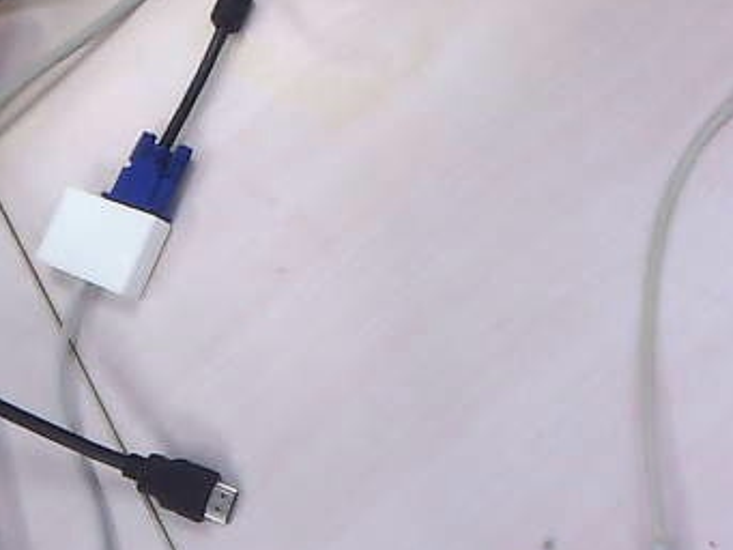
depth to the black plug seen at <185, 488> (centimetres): 39
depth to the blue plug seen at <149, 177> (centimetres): 44
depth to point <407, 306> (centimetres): 39
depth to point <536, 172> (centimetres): 39
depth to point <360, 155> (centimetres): 42
